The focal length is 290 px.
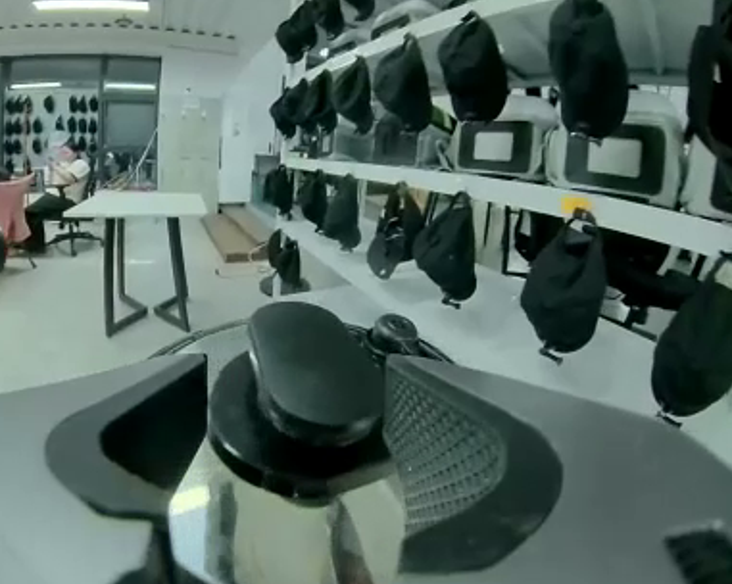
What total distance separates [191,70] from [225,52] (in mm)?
611

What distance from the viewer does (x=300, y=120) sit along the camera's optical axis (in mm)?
1111

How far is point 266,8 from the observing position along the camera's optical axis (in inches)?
83.90

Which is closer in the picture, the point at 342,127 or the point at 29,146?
the point at 342,127

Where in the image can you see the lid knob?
[300, 379]

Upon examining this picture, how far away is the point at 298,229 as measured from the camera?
1412 mm

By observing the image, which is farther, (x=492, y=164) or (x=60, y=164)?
(x=60, y=164)

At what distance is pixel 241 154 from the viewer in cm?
370.7

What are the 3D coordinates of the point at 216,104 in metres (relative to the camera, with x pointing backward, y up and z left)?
(-3.056, 2.542, 1.998)

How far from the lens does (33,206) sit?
1.50 meters

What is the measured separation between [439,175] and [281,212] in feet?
3.36

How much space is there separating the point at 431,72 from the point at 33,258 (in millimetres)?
3490

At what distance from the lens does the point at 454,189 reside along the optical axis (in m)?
0.67

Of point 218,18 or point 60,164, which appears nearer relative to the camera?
point 60,164

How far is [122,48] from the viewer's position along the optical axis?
207.6 centimetres

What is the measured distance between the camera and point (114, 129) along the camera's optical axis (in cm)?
269.2

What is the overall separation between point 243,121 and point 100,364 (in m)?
3.85

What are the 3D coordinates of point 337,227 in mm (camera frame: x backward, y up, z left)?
(-966, 215, 93)
